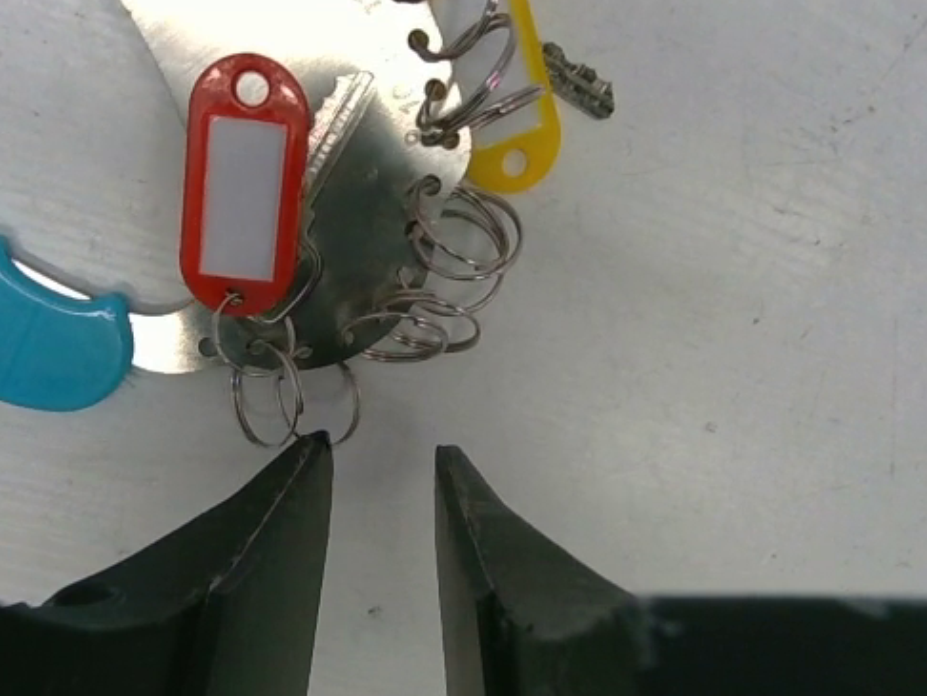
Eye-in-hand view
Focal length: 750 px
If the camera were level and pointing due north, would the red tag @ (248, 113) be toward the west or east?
west

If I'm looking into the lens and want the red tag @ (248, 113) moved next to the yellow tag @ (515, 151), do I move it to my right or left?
left

